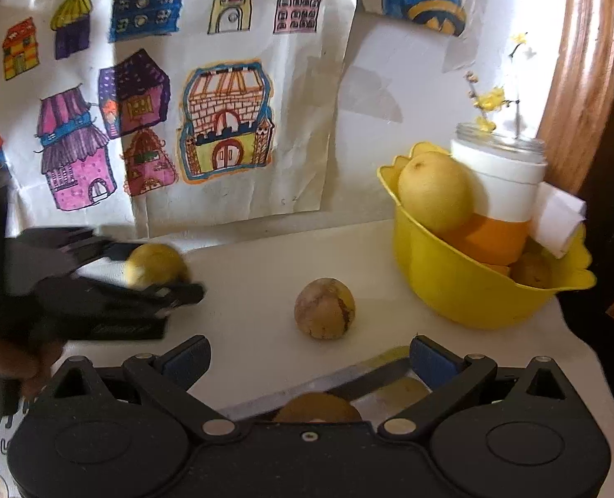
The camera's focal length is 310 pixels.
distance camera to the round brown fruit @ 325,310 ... 221 millimetres
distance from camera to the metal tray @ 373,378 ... 208 millimetres
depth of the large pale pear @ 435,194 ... 181 millimetres
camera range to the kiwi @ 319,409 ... 153 millimetres
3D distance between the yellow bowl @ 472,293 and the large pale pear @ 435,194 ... 81 millimetres
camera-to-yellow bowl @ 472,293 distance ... 202 millimetres
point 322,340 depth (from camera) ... 240 millimetres
